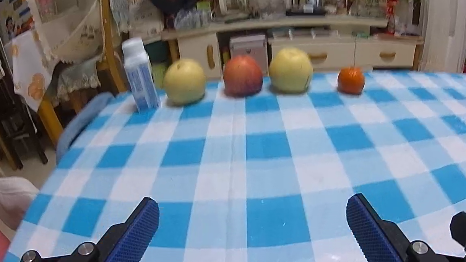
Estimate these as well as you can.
From the camera's spot, on which side of the yellow pear should I tell someone to look for the orange seen at (351, 80), right or left?
Answer: right
If a flashlight at the orange seen at (351, 80) were aimed straight at the yellow pear, which way across the photo would its beam point, left or right?
Answer: left
